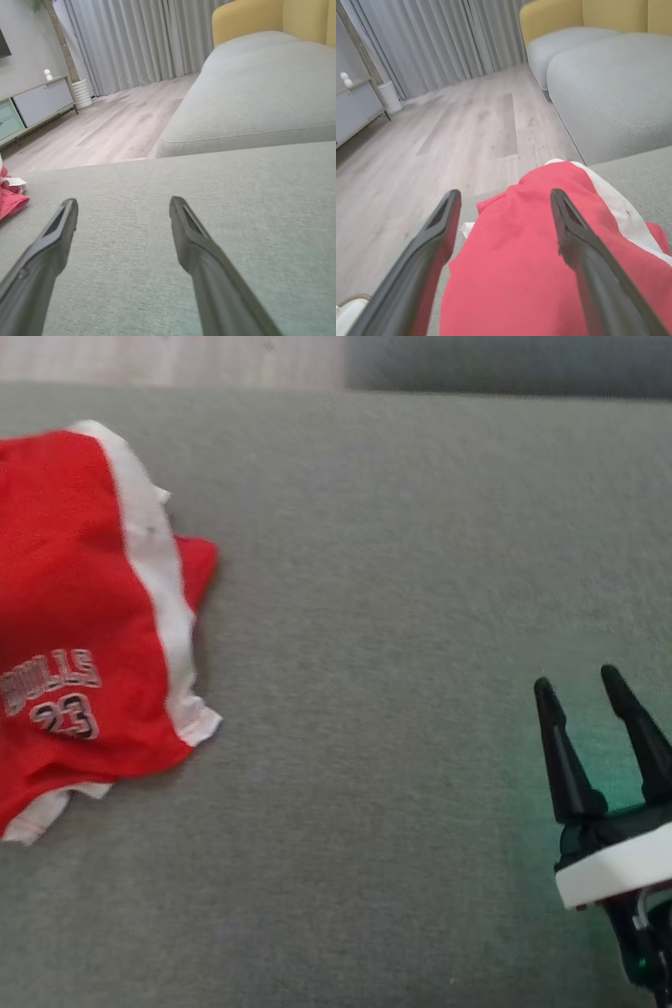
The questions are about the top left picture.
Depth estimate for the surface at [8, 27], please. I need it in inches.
91.7 inches
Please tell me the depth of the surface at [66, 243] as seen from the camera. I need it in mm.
82 millimeters
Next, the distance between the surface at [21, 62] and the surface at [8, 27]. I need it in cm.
36.1 centimeters
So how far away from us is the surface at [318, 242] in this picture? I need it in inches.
7.4 inches
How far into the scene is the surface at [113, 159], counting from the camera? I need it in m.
1.366 meters
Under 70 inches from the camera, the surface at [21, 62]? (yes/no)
no
